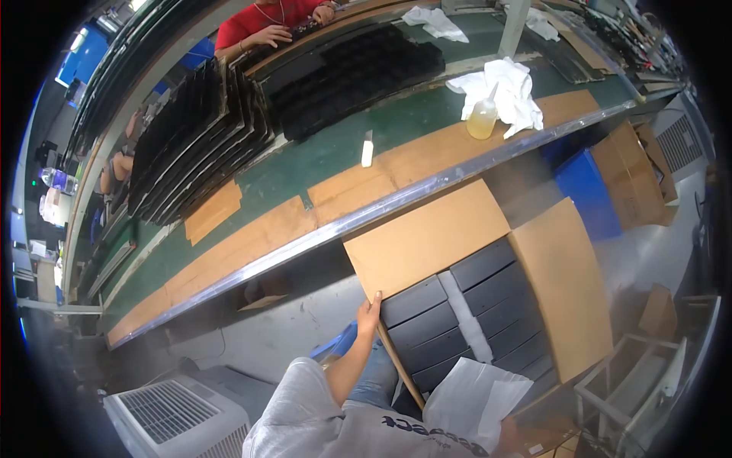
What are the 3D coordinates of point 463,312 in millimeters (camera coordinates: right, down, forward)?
(232, 190, 533)

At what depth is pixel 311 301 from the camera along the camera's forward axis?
1.309 meters

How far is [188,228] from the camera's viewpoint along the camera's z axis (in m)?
0.621

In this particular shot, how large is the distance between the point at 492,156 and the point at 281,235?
54.8cm

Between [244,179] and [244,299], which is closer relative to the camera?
[244,179]

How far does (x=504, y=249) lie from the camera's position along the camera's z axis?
53.0cm

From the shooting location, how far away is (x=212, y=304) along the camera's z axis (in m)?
1.321

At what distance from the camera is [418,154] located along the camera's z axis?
518 millimetres

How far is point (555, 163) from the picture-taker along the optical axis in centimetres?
102.0

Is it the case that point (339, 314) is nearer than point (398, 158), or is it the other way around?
point (398, 158)

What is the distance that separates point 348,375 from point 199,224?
636 millimetres

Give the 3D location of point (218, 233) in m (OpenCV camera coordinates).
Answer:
(-0.454, -0.008, 0.593)

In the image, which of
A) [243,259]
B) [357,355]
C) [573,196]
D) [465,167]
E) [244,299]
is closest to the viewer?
[357,355]

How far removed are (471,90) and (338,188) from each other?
42.1cm

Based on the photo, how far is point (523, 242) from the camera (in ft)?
1.651

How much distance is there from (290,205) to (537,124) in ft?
2.279

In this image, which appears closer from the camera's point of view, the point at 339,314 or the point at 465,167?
the point at 465,167

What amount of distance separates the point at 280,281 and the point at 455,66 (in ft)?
4.198

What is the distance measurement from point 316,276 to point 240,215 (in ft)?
2.405

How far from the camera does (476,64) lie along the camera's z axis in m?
0.521

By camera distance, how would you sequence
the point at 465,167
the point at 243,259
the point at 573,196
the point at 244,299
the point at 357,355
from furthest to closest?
the point at 244,299 > the point at 573,196 > the point at 243,259 > the point at 465,167 > the point at 357,355

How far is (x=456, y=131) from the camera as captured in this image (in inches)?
19.98

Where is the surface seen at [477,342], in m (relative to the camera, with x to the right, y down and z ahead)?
(0.280, 0.277, 0.522)
